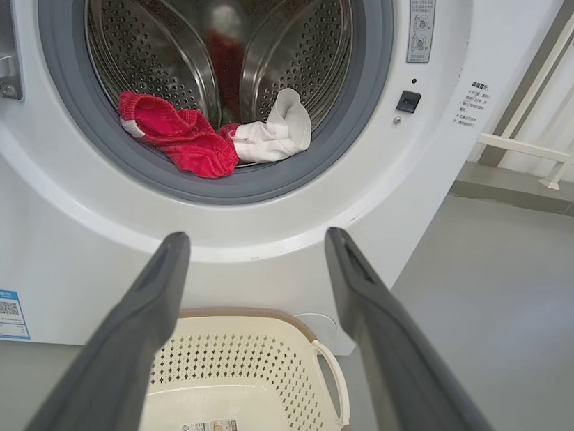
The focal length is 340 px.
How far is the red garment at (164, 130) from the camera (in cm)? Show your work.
Real span ≈ 14.1 cm
Endpoints: (120, 115), (237, 157)
Apparent span = √((237 − 120)² + (157 − 115)²) = 124 px
Distance from the camera = focal length × real span ÷ apparent span = 340 × 14.1 ÷ 124 = 38.7 cm
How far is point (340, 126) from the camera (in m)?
0.356
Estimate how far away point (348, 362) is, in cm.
55.6
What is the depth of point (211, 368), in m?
0.480
